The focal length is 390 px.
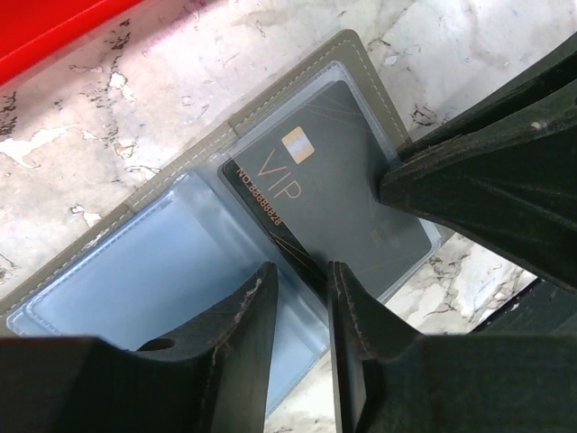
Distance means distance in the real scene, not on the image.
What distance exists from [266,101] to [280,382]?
0.378ft

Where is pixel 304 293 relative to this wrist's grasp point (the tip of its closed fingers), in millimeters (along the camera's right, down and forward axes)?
(1, 11, 11)

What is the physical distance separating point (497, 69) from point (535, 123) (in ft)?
0.342

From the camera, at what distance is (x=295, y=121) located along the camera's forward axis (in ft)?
0.481

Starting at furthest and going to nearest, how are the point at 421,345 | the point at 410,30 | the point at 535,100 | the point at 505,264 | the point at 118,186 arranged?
the point at 505,264 > the point at 410,30 > the point at 118,186 > the point at 535,100 > the point at 421,345

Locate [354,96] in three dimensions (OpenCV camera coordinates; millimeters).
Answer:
(26, -47, 153)

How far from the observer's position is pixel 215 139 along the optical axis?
5.49 inches

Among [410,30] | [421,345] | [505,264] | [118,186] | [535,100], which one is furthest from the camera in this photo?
[505,264]

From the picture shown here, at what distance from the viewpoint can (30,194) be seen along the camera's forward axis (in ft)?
0.407

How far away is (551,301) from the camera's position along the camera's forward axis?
0.755 ft

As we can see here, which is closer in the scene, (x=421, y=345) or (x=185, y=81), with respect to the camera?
(x=421, y=345)

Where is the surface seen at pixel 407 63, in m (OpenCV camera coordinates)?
(0.050, -0.064, 0.159)

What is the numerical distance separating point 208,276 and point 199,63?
7.4cm

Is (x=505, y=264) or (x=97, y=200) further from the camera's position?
(x=505, y=264)

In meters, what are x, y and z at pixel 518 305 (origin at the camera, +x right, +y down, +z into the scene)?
(0.137, 0.053, 0.219)

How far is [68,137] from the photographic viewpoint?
0.409 ft

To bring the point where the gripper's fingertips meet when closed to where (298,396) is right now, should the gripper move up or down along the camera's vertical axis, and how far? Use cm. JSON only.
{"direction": "down", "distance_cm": 6.1}

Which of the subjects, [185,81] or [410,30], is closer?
[185,81]

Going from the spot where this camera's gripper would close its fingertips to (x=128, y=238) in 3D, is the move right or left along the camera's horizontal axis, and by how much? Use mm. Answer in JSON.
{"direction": "left", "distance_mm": 59}

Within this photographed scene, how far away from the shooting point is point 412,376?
1.48 inches

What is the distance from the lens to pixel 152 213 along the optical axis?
0.137m

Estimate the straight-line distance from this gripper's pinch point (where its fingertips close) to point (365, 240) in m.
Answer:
0.033

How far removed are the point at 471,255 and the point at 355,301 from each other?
0.413 feet

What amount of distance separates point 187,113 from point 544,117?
0.350 feet

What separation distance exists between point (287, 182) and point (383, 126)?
0.048m

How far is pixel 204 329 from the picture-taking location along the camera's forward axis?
0.275ft

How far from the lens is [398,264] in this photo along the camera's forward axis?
175mm
